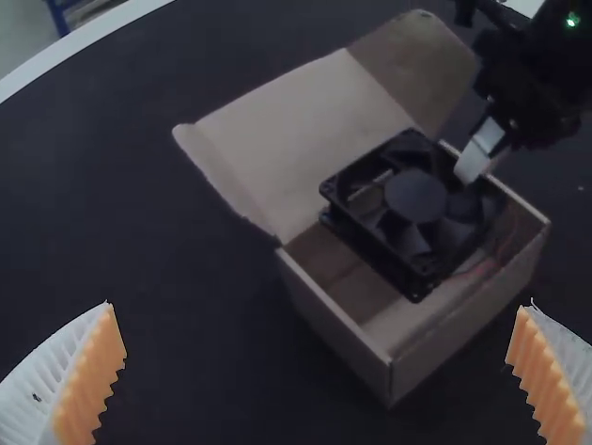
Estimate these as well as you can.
**Does the photo show an open cardboard box? (yes/no)**
Yes.

**In this picture, how far from the camera is the box lid located at (x=305, y=130) (cm)?**
42

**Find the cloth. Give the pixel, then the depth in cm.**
Not in view.

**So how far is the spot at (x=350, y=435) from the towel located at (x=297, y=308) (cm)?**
No towel visible.

**Where in the image do you see a black square cooling fan, and how far from the camera (in cm)?**
(x=409, y=210), 34 centimetres

